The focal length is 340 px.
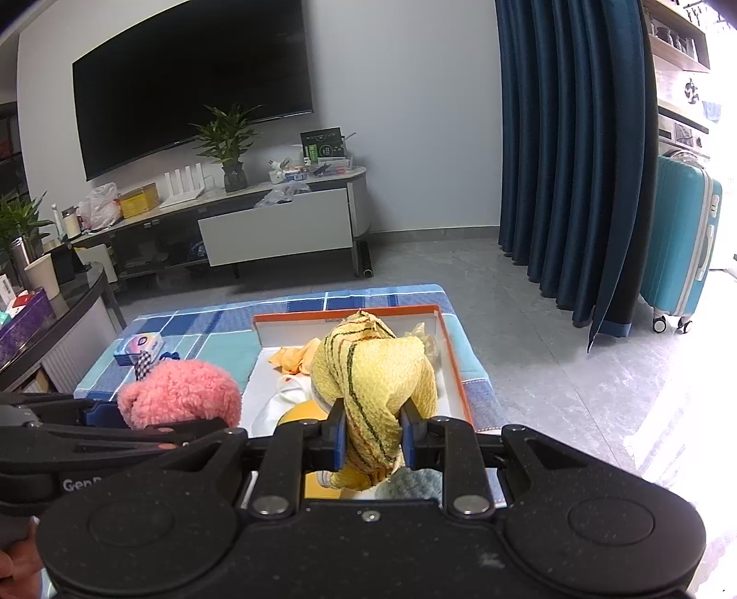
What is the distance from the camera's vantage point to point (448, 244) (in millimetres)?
1748

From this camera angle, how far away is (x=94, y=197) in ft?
4.036

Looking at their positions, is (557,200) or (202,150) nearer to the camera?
(557,200)

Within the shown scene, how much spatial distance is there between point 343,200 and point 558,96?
90.7 centimetres

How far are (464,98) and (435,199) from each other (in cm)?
55.8

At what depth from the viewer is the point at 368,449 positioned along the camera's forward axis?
0.117m

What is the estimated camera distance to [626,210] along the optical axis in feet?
2.263

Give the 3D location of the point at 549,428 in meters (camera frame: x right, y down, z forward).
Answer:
(0.433, 0.258, 0.727)

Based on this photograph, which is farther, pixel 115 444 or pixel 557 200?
pixel 557 200

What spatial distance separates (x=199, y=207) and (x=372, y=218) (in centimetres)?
86.8

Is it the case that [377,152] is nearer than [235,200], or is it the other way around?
[235,200]

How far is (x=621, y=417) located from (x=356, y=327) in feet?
2.927

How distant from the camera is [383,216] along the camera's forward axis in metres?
1.721

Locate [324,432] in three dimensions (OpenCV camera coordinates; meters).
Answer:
(-0.013, 0.031, 0.094)

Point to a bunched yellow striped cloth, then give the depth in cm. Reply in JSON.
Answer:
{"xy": [373, 392], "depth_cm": 11.7}

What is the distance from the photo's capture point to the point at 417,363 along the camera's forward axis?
5.05 inches

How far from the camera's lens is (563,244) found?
108.1 centimetres

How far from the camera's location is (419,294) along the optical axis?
0.528 m
